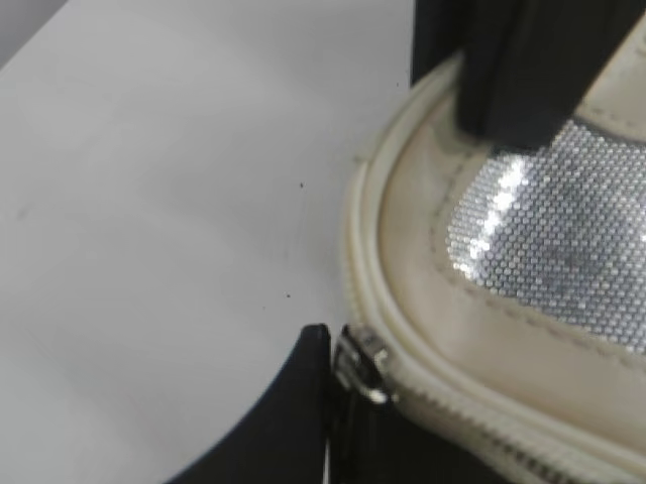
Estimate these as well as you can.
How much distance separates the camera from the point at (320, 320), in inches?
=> 8.9 inches
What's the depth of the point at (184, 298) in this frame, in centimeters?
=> 24.0 centimeters
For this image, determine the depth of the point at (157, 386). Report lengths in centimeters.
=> 22.5 centimeters
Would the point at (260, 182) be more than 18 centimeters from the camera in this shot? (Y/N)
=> Y
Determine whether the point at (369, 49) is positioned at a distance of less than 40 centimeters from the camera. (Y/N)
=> Y
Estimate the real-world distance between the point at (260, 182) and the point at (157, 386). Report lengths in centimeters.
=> 10.9 centimeters
